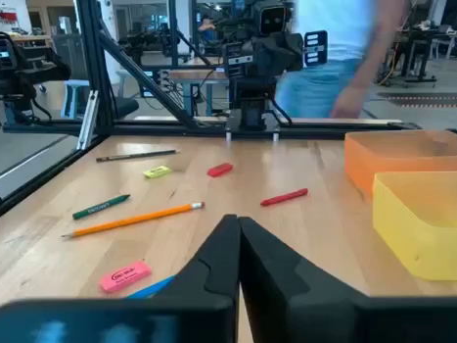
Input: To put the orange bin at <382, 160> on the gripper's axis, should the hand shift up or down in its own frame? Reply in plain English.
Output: In the gripper's frame, pointing straight at the orange bin at <382, 160> requires the gripper to move down.
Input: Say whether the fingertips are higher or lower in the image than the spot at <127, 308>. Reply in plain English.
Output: The fingertips are higher in the image.
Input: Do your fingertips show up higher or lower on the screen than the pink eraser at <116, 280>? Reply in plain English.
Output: The fingertips are higher in the image.
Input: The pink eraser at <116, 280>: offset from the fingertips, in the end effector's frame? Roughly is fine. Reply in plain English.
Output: The TCP reaches the pink eraser at <116, 280> after a tool-frame translation of 11 centimetres to the left, 15 centimetres down and 16 centimetres forward.
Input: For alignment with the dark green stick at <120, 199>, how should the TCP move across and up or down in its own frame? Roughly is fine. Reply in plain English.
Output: It's 15 centimetres to the left and 14 centimetres down in the gripper's frame.
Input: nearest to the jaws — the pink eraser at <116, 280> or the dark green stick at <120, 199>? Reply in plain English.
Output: Should be the pink eraser.
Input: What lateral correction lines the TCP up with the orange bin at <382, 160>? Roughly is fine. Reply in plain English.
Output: 23 centimetres to the right, roughly.
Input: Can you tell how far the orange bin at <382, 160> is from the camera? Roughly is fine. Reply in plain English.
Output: Around 45 centimetres.
